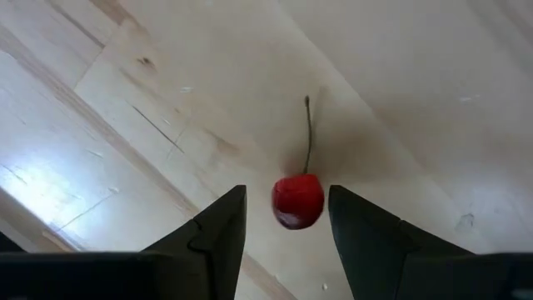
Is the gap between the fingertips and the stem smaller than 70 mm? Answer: yes
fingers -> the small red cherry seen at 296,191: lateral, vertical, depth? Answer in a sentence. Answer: Getting the fingertips onto the small red cherry seen at 296,191 requires moving 1 mm right, 5 mm up and 2 mm back.
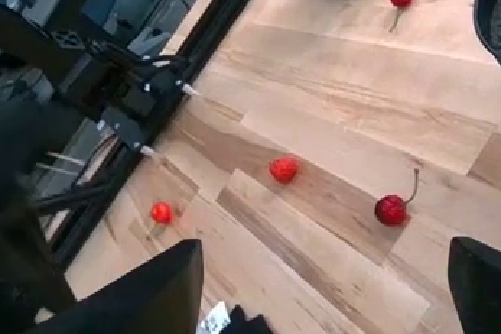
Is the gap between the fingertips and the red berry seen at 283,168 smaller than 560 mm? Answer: yes
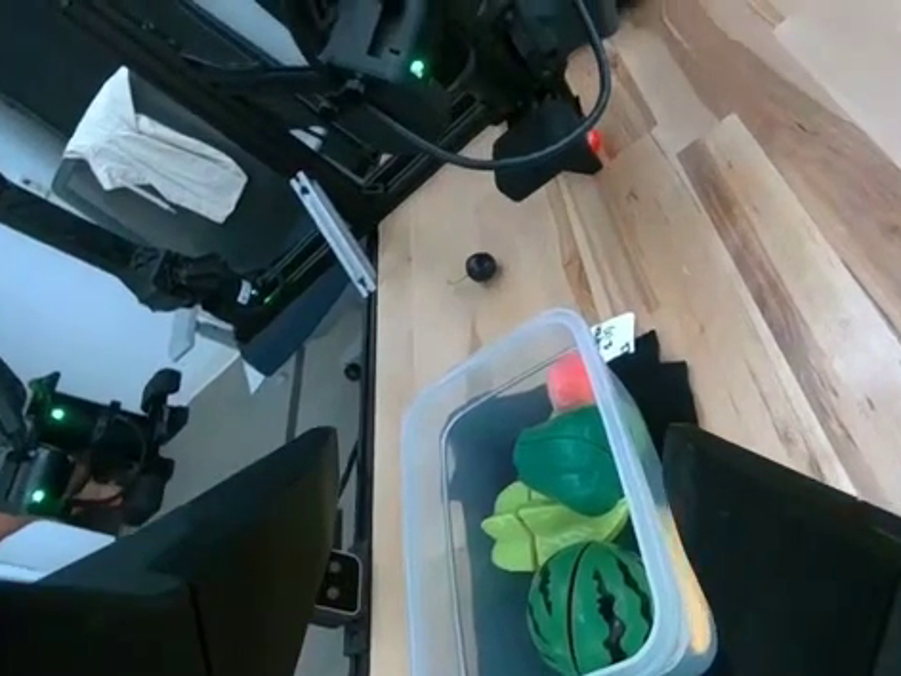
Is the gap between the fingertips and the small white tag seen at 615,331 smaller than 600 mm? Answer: yes
